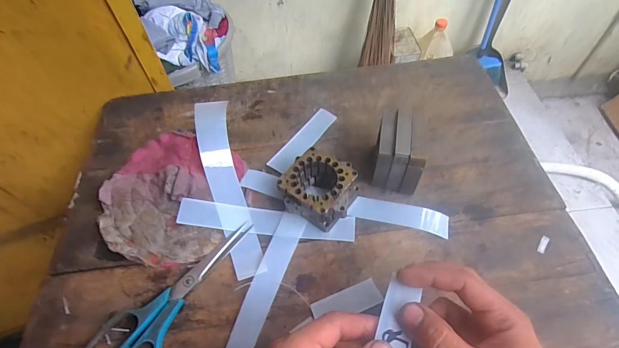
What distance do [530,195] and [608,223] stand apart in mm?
970

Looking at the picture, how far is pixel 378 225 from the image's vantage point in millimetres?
386

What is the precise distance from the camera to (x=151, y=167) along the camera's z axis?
17.18 inches

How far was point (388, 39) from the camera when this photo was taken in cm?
120.0

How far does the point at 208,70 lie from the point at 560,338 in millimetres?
976

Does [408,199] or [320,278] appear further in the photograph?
[408,199]

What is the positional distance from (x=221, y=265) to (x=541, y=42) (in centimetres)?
176.0

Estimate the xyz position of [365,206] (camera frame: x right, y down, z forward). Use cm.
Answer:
(6.6, 3.8, 40.2)

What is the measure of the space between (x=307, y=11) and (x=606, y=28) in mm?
1341

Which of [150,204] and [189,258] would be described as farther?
[150,204]

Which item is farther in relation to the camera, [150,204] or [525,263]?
[150,204]

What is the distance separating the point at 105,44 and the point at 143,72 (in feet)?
0.199

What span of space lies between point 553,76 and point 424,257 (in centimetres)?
180.6

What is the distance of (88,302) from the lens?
0.355m

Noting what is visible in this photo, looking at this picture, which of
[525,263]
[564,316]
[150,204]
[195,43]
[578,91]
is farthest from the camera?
[578,91]

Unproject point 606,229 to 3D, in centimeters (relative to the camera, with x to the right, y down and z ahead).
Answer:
(92.5, 17.2, 107.4)

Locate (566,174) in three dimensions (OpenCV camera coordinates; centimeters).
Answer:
(88.9, 0.2, 119.3)

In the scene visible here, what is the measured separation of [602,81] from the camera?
1.722 meters

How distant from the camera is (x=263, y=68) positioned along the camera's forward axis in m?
1.493

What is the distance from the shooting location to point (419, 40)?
127.3 cm

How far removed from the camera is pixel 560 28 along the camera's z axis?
1.492 metres

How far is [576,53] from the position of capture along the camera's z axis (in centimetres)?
161.0

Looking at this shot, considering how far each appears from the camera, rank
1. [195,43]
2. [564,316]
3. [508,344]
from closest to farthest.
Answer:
[508,344]
[564,316]
[195,43]
